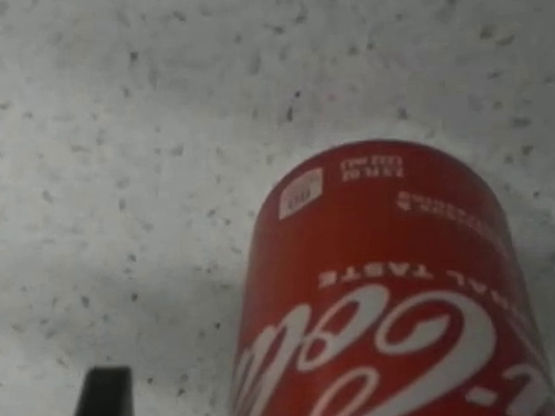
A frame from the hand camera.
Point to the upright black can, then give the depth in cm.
not in the image
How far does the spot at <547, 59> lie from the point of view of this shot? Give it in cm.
19.7 centimetres
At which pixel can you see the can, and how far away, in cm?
<395, 354>, 14.4 centimetres
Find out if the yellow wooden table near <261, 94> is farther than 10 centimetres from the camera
not in view
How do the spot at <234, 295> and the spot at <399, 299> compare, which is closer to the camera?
the spot at <399, 299>
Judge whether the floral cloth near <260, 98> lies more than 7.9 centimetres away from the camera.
no floral cloth in this image
